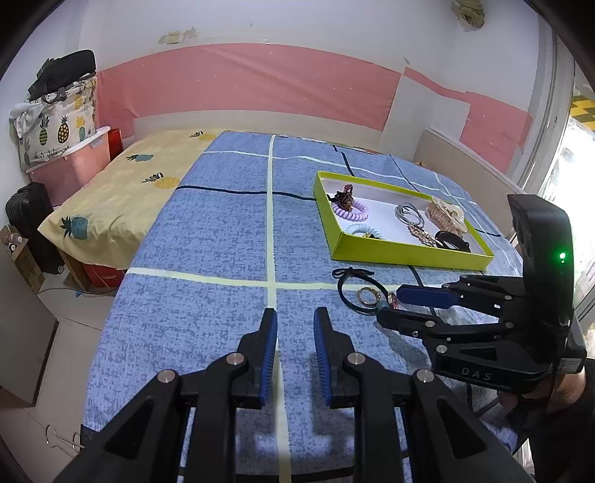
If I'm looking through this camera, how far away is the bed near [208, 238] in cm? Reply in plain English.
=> Looks like 22.2 centimeters.
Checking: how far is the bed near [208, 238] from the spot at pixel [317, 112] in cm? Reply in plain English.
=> approx 135.7 centimeters
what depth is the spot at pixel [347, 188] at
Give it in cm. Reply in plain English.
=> I'd estimate 28.6 centimeters.
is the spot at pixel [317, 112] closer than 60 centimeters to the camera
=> no
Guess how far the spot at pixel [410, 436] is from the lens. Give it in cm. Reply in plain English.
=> About 5.0 centimeters.
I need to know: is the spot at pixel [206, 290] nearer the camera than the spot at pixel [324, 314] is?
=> no
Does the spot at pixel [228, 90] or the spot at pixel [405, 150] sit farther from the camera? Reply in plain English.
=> Looks like the spot at pixel [405, 150].
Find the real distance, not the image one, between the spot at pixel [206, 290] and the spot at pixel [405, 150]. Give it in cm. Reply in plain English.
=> About 168.8 centimeters.
